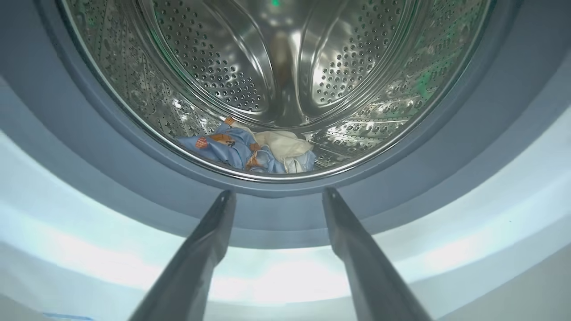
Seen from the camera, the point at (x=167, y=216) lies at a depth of 6.8 in.
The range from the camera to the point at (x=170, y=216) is 6.9 in.
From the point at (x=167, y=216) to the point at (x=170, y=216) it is 0.1 in.
